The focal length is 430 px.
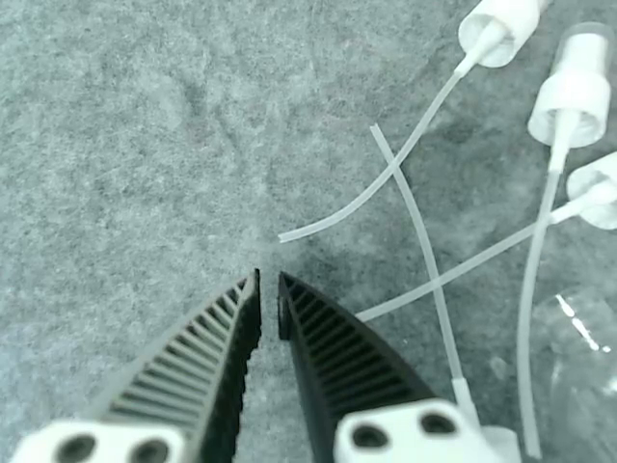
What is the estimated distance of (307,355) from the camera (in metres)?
0.100

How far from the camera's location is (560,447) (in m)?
0.139

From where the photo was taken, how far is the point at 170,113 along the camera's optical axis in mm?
165

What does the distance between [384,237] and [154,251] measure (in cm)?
8.2

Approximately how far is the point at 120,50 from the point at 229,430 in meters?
0.149

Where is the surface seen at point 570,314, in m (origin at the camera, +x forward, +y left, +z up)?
(0.144, -0.087, -0.026)

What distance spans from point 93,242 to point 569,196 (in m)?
0.170

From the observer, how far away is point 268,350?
0.149 m

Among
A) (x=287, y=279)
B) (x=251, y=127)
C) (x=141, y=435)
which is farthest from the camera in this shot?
(x=251, y=127)

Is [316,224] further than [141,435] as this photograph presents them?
Yes

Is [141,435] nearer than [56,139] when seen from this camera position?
Yes

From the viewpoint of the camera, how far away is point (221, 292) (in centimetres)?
12.3

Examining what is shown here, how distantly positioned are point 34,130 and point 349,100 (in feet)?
0.396

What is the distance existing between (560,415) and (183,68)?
0.591 ft

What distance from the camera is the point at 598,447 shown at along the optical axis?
0.137 m

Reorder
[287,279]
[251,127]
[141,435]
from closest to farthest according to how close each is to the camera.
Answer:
[141,435], [287,279], [251,127]

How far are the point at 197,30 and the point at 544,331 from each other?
16.8cm

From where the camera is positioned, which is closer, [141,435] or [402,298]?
[141,435]

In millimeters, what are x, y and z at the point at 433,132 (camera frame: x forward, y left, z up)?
(159, -46, 38)

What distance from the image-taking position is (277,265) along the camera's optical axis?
6.04 inches

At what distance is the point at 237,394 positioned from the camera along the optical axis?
10.6 cm

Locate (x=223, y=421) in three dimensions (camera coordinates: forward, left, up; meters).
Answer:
(0.089, 0.017, -0.038)

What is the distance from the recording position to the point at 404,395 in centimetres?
8.5
